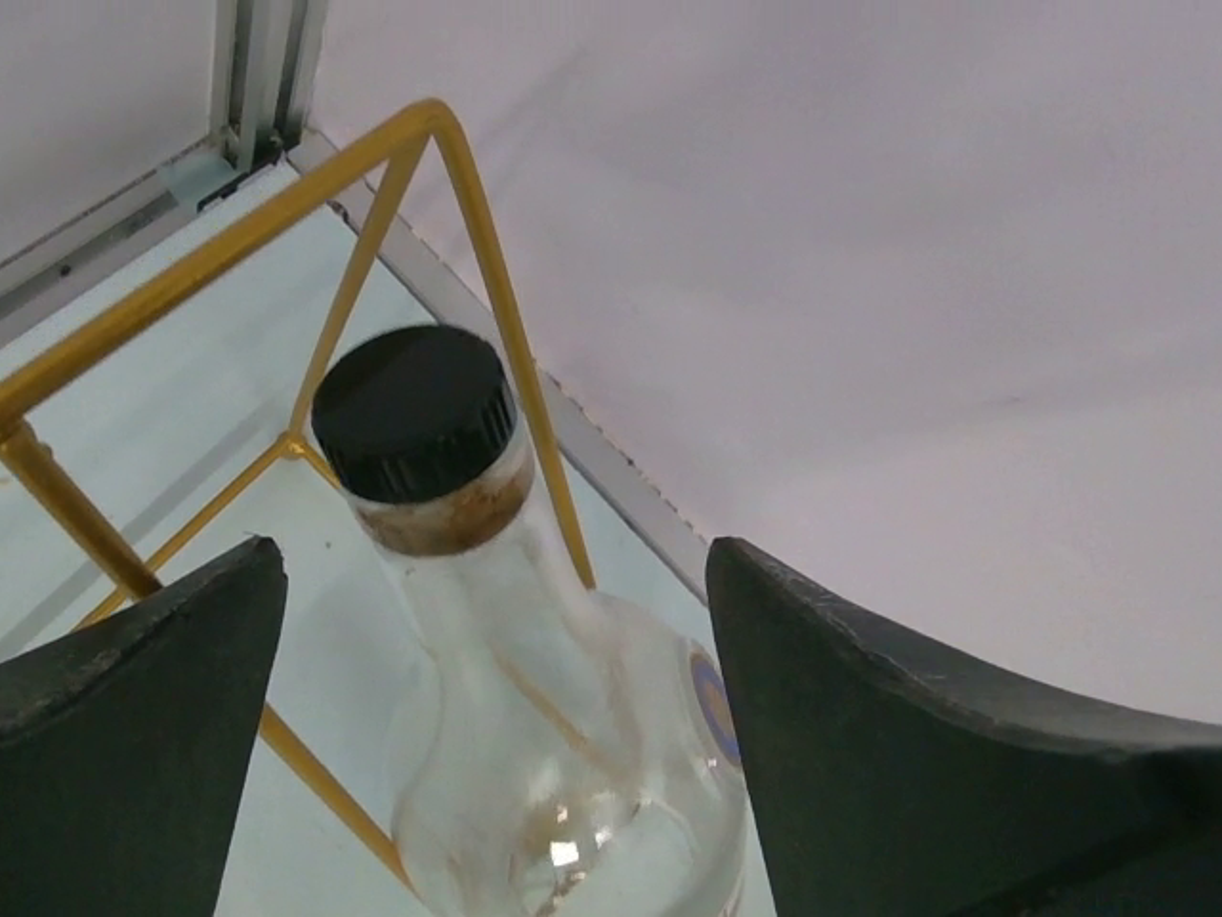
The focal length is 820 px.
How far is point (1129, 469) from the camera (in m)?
0.22
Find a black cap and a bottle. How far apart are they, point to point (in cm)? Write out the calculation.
Black cap: pixel (411, 400), depth ≈ 11.2 cm
Bottle: pixel (568, 816), depth ≈ 17.5 cm
Difference in the image plane ≈ 8.9 cm
Depth difference = 17.5 − 11.2 = 6.3 cm
Total distance = √(difference in the image plane² + depth difference²) = √(8.9² + 6.3²) = 10.9 cm
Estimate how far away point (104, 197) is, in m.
0.36
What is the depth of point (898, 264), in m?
0.23
